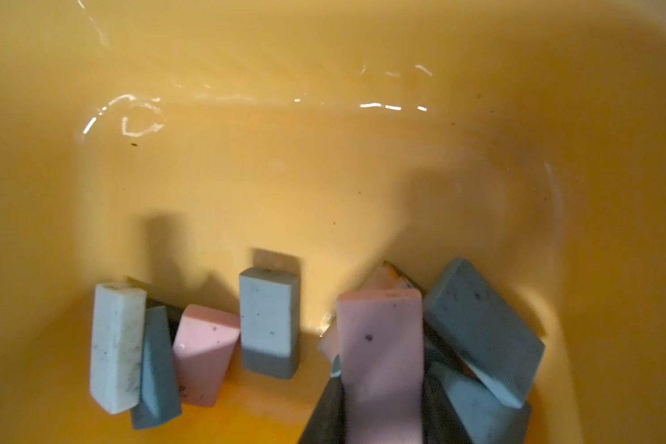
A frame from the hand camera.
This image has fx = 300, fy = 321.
the pink eraser @ x=382, y=333 z distance from camera - 9 centimeters
claw alignment to the pink eraser @ x=382, y=333 - 0 centimeters right, 2 centimeters up
